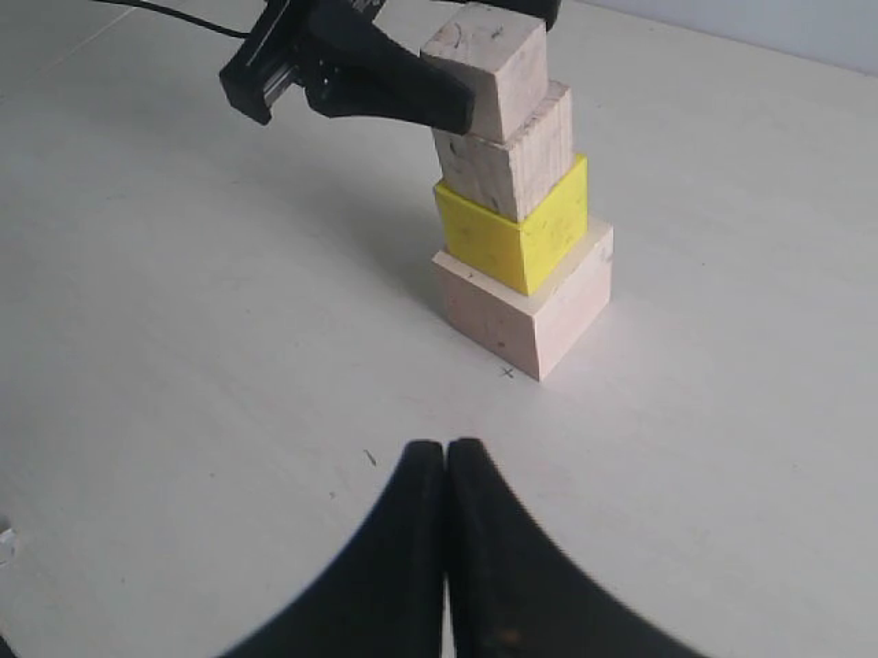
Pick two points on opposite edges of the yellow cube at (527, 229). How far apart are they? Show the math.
Physical span: about 8.3 cm
Endpoints: (446, 245), (586, 218)
Span in pixels = sqrt((586 - 446)^2 + (245 - 218)^2) = 143 px
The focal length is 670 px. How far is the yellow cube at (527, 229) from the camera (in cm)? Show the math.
Distance from the camera = focal length * physical span / span in pixels = 670 * 8.3 / 143 = 38.9 cm
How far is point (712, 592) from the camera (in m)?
0.36
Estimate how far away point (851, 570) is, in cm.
36.0
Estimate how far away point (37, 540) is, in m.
0.45
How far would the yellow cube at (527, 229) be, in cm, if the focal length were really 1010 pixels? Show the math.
Distance from the camera = focal length * physical span / span in pixels = 1010 * 8.3 / 143 = 58.6 cm
